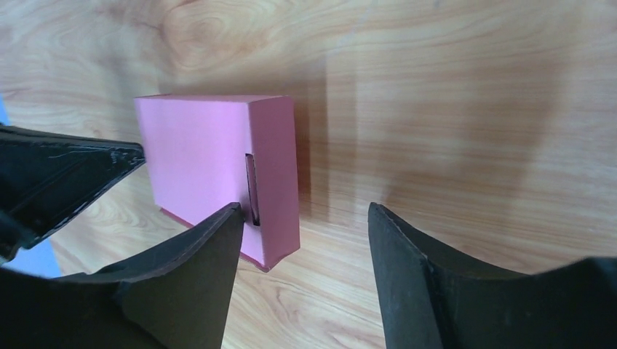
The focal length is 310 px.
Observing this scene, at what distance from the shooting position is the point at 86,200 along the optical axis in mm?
201

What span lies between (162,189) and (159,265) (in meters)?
0.15

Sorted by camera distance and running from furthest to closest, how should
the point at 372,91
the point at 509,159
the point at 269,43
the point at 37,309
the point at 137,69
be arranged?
the point at 137,69
the point at 269,43
the point at 372,91
the point at 509,159
the point at 37,309

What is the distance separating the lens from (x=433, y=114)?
0.13 meters

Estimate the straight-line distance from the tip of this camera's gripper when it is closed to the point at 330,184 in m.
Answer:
0.03

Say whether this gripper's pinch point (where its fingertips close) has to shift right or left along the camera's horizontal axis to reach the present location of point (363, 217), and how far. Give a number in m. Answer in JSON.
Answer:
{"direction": "right", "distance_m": 0.036}

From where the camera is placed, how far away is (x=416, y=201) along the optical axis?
14.4 centimetres

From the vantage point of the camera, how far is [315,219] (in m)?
0.18

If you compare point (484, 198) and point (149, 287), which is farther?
point (484, 198)

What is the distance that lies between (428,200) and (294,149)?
0.07 meters

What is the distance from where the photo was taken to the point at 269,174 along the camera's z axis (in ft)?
0.46

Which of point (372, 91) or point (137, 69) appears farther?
point (137, 69)

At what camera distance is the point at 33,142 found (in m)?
0.18

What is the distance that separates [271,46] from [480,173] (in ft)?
0.39

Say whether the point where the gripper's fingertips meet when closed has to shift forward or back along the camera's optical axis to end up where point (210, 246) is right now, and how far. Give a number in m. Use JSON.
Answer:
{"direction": "back", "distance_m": 0.050}

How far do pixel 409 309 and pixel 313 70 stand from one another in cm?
11.5

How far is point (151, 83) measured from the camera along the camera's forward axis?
234 mm

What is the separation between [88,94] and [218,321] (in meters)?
0.29

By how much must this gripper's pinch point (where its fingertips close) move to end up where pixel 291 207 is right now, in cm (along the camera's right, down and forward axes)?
(-0.1, -0.1, 0.5)

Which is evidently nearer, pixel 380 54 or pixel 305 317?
pixel 380 54

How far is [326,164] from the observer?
0.17 m

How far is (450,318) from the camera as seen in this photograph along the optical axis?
0.204 feet

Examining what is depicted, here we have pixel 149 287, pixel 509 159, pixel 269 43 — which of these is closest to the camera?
pixel 149 287

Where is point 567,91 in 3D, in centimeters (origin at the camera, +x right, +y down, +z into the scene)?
(8.8, -2.7, 10.3)

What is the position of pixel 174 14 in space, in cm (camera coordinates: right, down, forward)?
(-8.4, -10.2, 19.9)

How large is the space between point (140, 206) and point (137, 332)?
0.902 feet

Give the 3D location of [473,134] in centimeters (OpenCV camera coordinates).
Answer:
(6.6, -1.5, 12.3)
